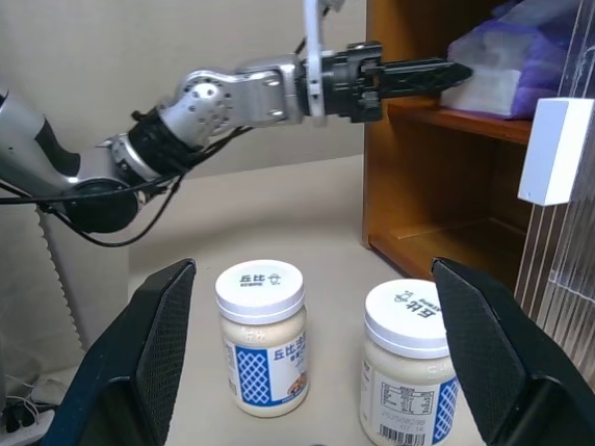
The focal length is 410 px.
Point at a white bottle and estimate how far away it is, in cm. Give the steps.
Position in the image: (259, 291)
Opposite edges: (257, 260), (272, 416)
Apparent span = sqrt((272 - 257)**2 + (416 - 260)**2) = 157 px
Physical span ~ 9.9 cm
Depth = focal length * physical span / apparent span = 410 * 9.9 / 157 = 25.9 cm
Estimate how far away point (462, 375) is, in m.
0.089
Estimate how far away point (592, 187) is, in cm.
20.6
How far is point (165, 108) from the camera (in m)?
0.356
